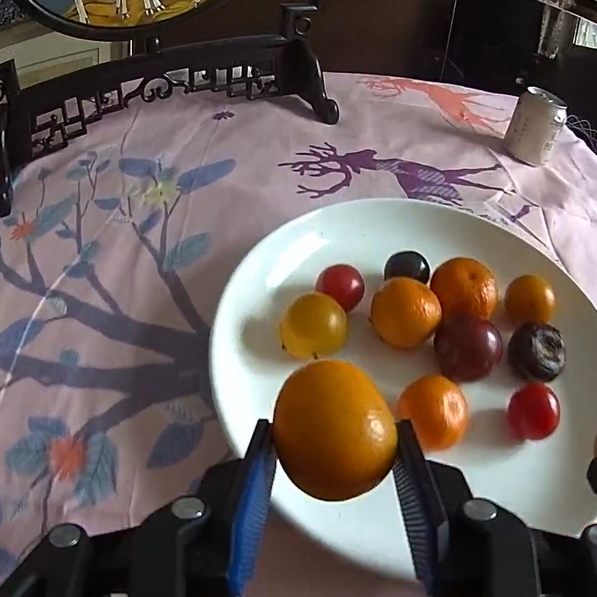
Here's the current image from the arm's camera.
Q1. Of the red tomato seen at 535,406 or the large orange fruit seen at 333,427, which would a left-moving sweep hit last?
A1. the large orange fruit

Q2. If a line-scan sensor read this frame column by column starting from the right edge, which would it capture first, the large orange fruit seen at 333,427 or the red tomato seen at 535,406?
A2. the red tomato

